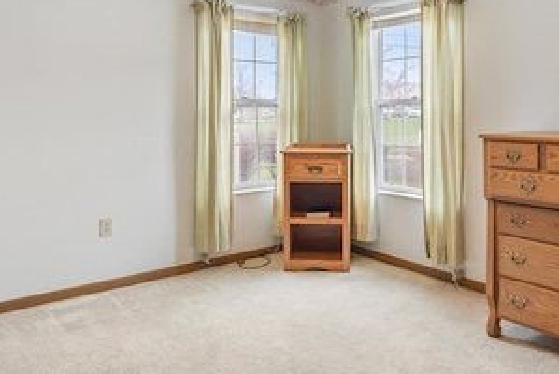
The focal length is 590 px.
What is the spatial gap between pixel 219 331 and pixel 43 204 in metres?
1.43

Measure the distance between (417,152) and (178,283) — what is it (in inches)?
77.8

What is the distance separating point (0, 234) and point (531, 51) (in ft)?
10.9

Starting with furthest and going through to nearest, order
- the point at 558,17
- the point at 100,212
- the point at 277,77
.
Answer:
1. the point at 277,77
2. the point at 100,212
3. the point at 558,17

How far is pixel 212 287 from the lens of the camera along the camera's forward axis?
13.5 ft

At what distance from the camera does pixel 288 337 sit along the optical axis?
314cm

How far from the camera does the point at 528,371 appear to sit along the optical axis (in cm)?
257

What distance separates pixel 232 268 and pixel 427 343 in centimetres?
196

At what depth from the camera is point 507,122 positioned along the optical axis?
3.54 meters

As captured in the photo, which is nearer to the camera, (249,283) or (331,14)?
(249,283)

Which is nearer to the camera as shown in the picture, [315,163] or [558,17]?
[558,17]

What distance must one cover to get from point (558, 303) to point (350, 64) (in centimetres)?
272

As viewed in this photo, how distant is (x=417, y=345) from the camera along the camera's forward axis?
2.95m

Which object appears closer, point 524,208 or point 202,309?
point 524,208

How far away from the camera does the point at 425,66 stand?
158 inches

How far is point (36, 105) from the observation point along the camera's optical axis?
378 centimetres

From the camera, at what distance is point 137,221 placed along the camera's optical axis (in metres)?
4.25

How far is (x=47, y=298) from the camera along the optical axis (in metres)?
3.87

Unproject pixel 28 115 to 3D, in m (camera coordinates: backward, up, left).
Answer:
(-3.76, 0.43, 1.48)

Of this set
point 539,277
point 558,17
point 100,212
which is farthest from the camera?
point 100,212

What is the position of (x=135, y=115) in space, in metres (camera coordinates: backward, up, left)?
(-4.18, 0.48, 0.96)

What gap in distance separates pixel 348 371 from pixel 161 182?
7.19 feet

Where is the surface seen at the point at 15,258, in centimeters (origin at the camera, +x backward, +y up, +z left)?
(-376, -44, 157)
